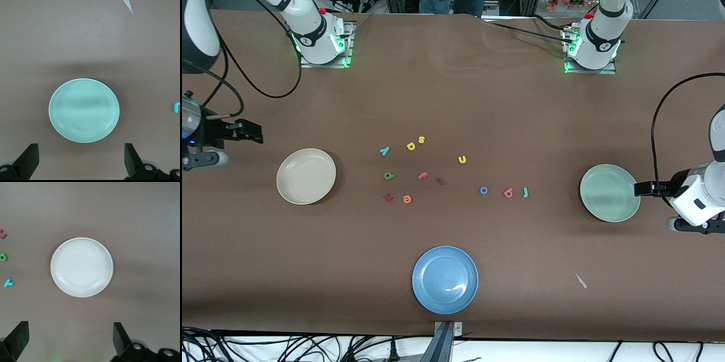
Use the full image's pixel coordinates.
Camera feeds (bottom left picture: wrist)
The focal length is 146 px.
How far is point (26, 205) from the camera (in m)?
0.43
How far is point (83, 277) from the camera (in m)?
0.49
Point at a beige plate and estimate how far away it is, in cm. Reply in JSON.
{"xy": [82, 267], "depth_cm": 48.2}
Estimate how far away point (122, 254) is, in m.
0.47
